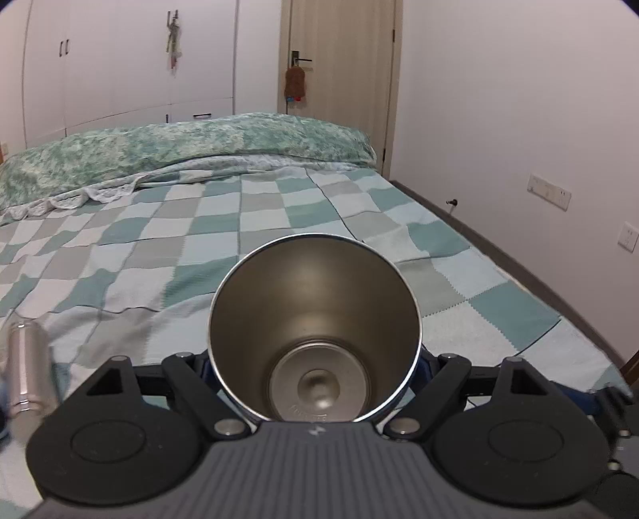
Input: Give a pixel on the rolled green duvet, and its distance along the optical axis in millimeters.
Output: (179, 147), 772 mm
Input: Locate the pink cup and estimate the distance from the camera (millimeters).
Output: No pink cup in view, so I can't say.
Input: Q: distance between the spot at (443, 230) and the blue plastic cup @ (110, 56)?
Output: There isn't a blue plastic cup in this view.
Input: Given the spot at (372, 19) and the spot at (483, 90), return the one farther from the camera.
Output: It would be the spot at (372, 19).
